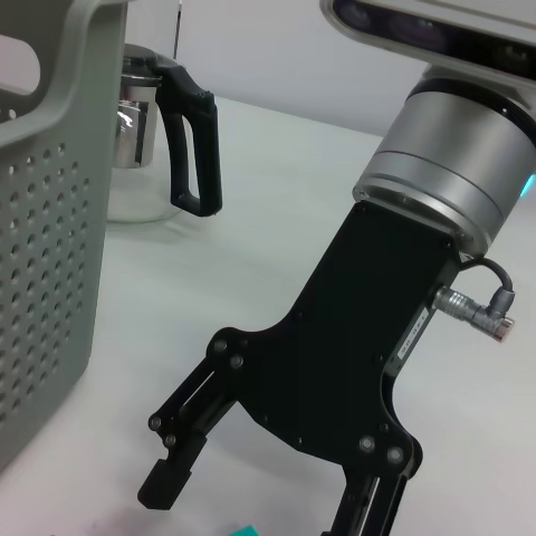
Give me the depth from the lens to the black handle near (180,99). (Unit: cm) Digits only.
47.6

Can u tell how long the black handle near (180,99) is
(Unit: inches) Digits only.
4.3

